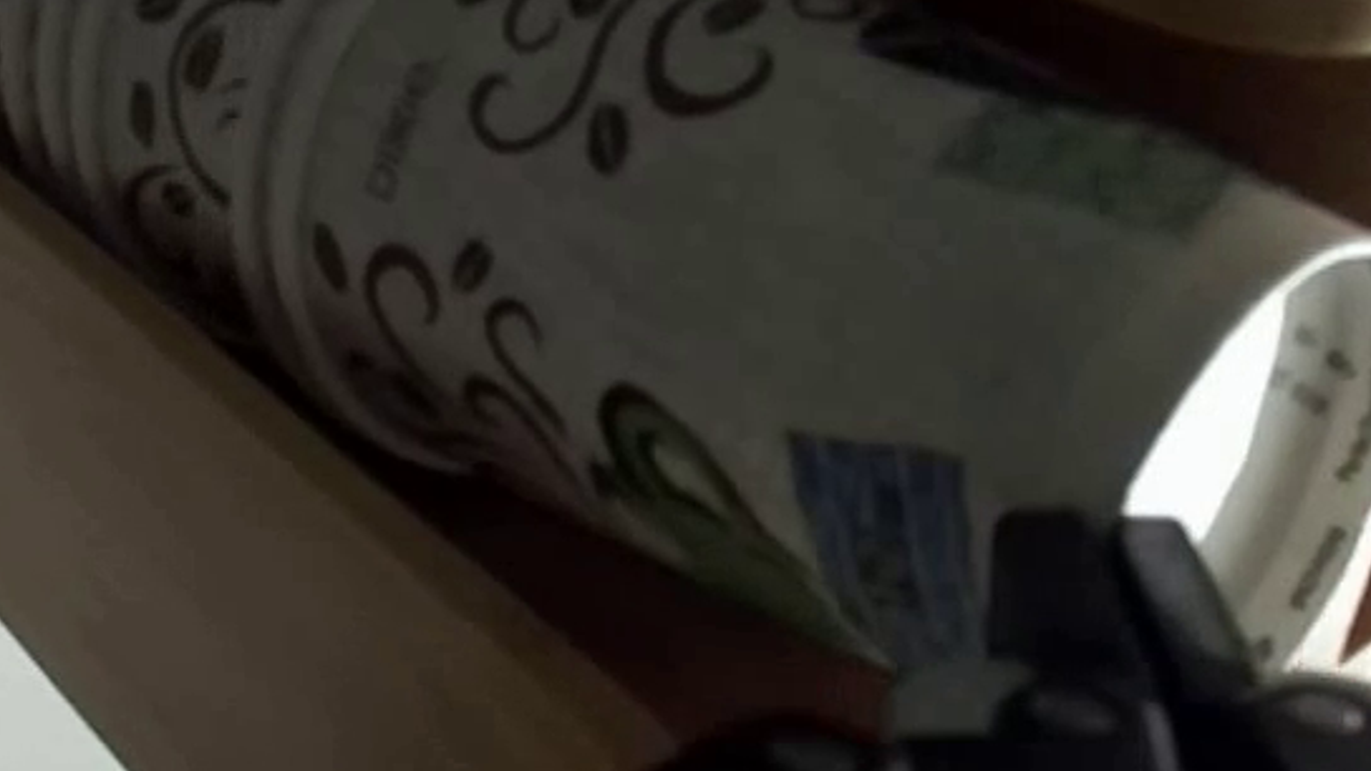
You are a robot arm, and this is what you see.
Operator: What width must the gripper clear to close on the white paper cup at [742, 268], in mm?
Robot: Looks like 67 mm.
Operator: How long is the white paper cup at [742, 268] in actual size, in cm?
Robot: I make the white paper cup at [742, 268] about 14.1 cm.
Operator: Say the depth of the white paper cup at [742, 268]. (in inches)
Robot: Close to 7.6 in.
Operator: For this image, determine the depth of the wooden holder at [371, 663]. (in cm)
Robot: It's about 21.6 cm away.
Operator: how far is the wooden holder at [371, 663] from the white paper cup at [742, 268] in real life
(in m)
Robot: My estimate is 0.066 m.
